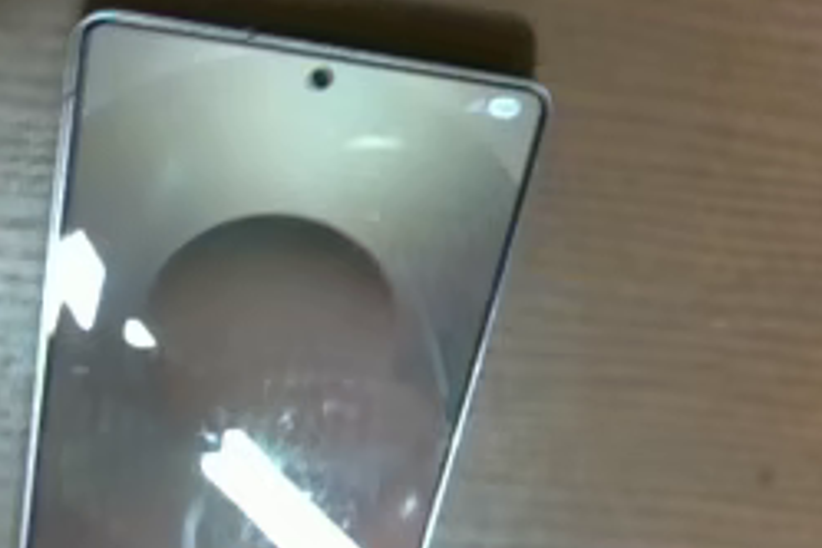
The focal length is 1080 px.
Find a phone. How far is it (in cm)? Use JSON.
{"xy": [292, 176], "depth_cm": 17.5}
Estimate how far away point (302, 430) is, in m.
0.196
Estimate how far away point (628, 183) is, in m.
0.193
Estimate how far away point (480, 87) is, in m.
0.172
